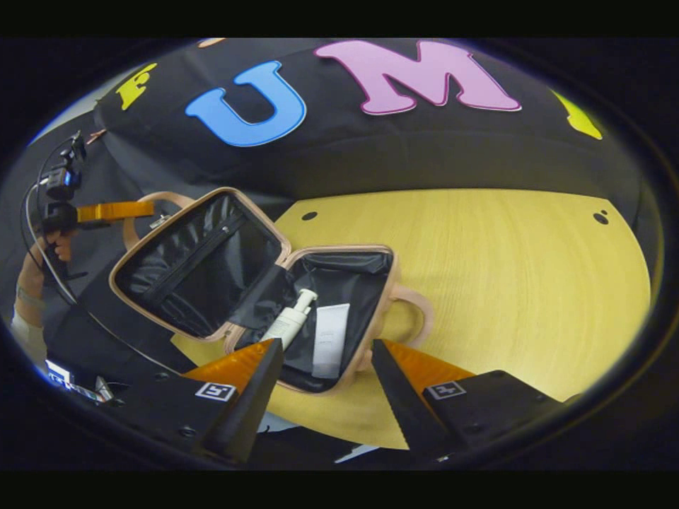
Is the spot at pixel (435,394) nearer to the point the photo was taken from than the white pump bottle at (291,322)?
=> Yes.
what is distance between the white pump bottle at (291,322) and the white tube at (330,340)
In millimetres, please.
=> It's about 81 mm.
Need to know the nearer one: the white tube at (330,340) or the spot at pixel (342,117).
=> The white tube at (330,340) is nearer.
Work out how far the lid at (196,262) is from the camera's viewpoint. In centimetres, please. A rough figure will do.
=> 34 cm.
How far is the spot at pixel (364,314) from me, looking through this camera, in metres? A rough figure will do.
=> About 0.34 m from the camera.
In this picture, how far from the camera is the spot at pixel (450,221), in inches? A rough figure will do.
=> Close to 18 in.
